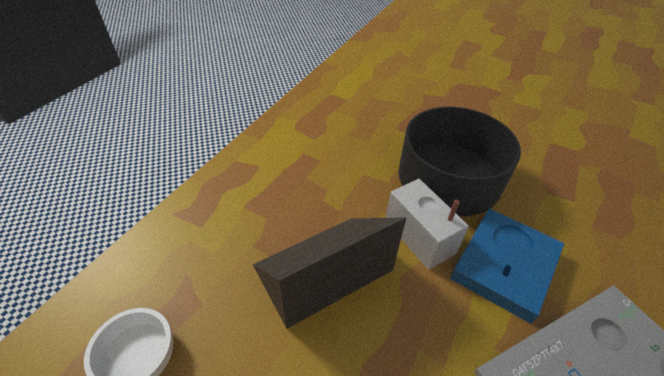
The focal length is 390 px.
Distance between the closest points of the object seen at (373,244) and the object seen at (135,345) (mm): 82 mm
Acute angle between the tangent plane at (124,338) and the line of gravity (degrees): 90 degrees
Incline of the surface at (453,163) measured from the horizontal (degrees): 0 degrees
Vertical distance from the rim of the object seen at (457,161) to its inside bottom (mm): 54 mm
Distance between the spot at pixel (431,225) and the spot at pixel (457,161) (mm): 153 mm
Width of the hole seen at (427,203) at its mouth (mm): 18 mm
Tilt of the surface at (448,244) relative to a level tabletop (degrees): 90 degrees
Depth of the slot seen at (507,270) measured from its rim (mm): 8 mm
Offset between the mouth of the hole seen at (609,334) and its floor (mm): 5 mm
